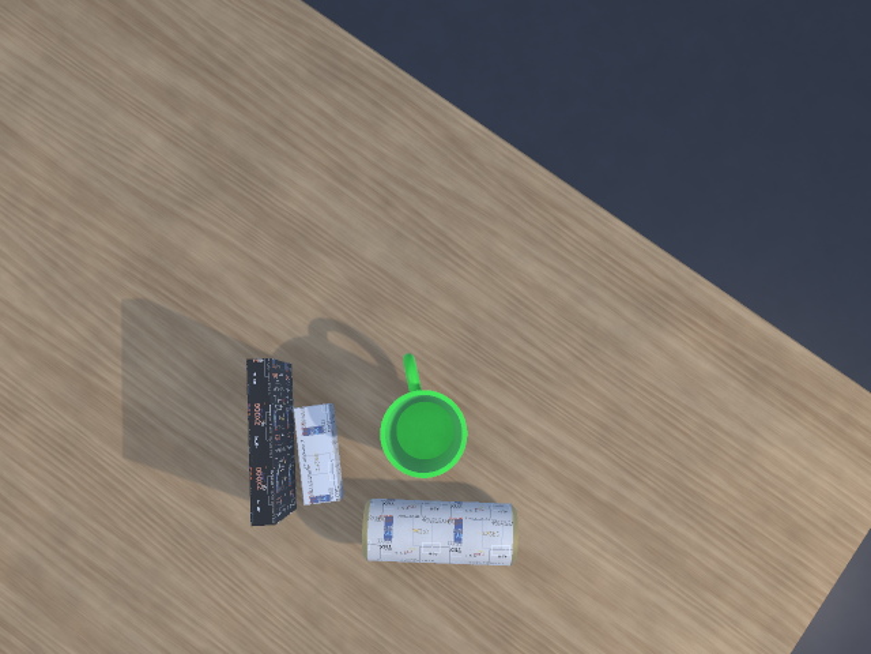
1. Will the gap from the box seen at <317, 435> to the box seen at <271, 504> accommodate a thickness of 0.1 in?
Yes
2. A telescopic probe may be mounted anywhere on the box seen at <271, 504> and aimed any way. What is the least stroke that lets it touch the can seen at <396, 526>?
2.6 in
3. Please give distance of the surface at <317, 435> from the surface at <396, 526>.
4.2 in
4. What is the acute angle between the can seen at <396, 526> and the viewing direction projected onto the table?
88 deg
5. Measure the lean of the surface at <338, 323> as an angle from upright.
90 deg
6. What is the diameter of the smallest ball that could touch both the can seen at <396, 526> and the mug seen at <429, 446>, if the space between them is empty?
1.1 in
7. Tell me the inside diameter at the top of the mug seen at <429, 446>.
2.5 in
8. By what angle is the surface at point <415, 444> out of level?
0 deg
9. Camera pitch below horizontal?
84 deg
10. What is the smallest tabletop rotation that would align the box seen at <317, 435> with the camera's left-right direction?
83 deg
